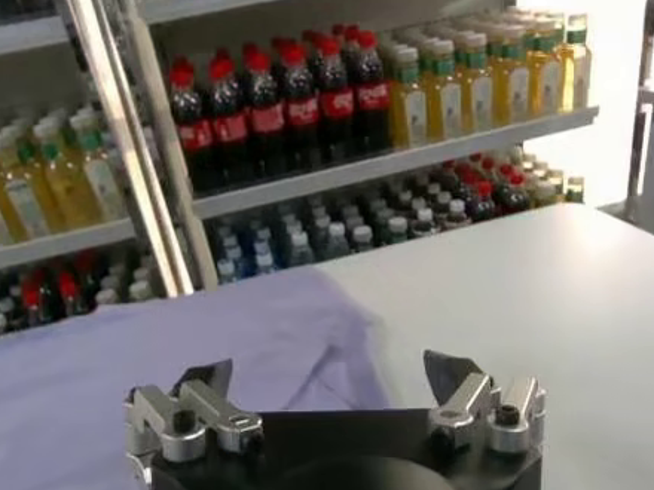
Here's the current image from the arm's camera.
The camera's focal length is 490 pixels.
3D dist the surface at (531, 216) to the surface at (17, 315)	101 cm
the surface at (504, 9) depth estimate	126 cm
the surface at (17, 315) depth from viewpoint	101 cm
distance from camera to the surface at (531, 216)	50 cm
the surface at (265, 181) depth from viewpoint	97 cm
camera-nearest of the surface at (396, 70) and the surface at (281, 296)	the surface at (281, 296)
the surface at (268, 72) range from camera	94 cm
